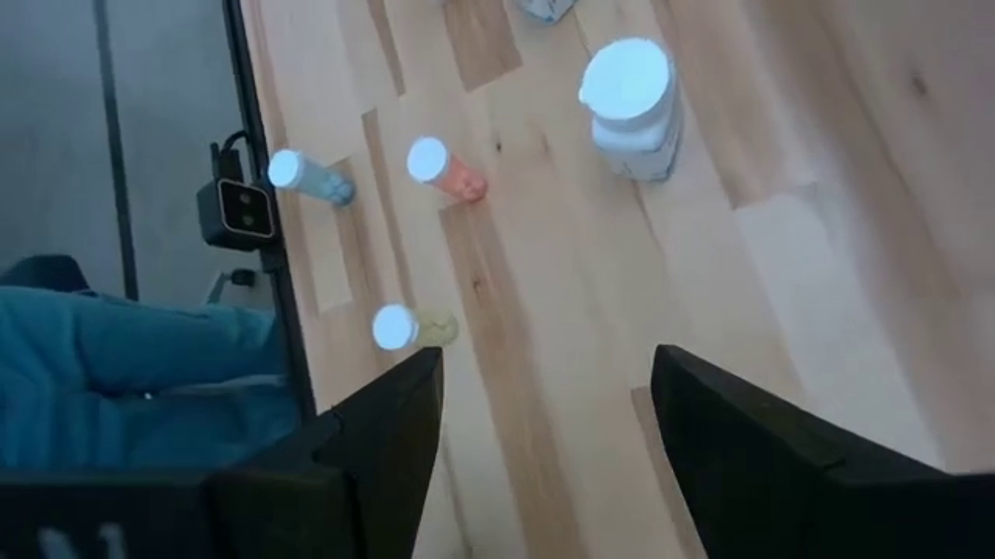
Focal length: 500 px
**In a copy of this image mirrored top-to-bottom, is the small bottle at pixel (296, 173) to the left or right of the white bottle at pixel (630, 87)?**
Left

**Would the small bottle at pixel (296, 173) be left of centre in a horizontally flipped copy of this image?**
No

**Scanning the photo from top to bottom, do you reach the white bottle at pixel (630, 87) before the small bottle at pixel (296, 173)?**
Yes

